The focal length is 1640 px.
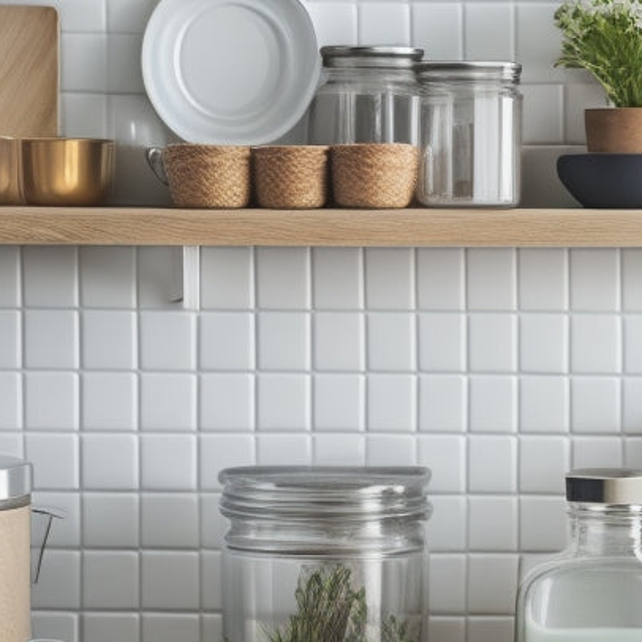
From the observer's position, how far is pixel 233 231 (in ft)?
6.11

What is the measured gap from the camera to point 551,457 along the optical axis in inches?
82.8

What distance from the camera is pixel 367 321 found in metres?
2.11

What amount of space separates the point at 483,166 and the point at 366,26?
266 millimetres

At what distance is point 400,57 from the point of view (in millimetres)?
1992

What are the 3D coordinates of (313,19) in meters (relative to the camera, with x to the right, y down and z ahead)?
(-0.01, -0.38, 2.09)

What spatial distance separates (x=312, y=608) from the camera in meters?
1.87

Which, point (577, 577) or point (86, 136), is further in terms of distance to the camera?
point (86, 136)

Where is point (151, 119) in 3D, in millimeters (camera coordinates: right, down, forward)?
(-217, -257, 2097)

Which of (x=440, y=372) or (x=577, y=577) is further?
(x=440, y=372)

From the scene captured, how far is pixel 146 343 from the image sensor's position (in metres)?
2.11

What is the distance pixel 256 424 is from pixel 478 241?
417 millimetres

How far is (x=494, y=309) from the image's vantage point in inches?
82.9

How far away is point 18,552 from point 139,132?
56cm

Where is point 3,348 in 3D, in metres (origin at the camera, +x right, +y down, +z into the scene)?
(-0.41, 0.04, 2.11)

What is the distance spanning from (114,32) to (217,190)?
0.34 m

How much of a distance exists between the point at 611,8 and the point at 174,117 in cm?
56

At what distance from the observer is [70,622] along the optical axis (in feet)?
6.88

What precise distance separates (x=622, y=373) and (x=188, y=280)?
0.57 meters

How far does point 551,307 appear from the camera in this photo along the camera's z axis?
2.11 meters
